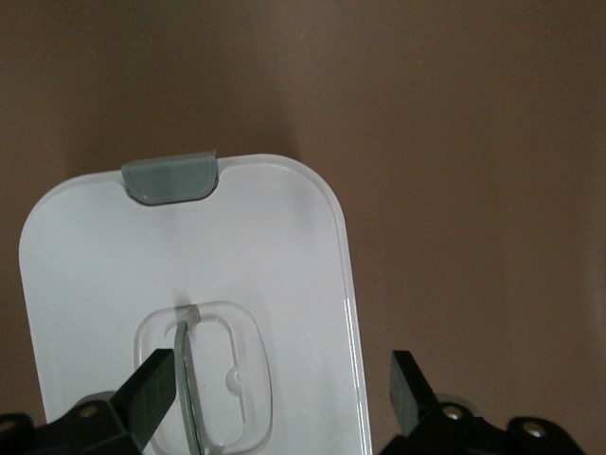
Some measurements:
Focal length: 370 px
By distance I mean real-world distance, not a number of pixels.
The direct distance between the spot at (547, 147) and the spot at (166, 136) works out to 0.444 m.
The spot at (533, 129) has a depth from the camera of 0.431 m.
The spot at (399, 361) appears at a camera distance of 0.138 m.
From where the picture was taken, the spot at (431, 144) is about 0.424 m away.
